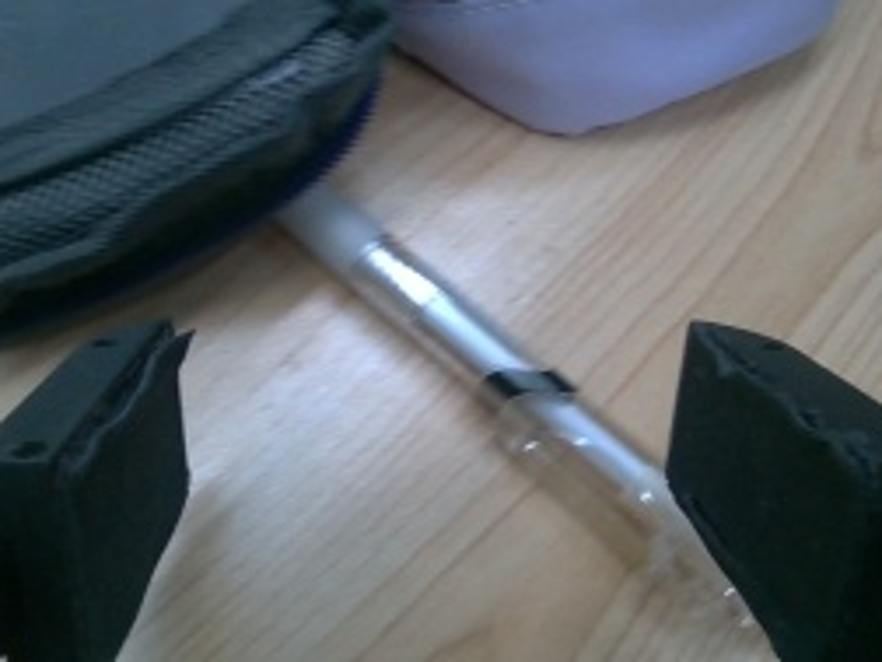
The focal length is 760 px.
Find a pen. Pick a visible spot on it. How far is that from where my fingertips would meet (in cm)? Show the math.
Where the fingertips would meet: at (446, 432), depth ≈ 11.4 cm
Pen: at (554, 429), depth ≈ 12.6 cm
Ahead = object depth − fingertip depth = 12.6 − 11.4 = 1.2 cm
Right of the fingertips ≈ 1.9 cm
Down from the fingertips ≈ 0.0 cm
Straight-line distance = √(ahead² + right² + down²) = √(1.2² + 1.9² + 0.0²) = 2.2 cm
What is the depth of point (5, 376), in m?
0.127
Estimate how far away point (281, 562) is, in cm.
11.9
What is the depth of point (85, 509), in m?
0.072
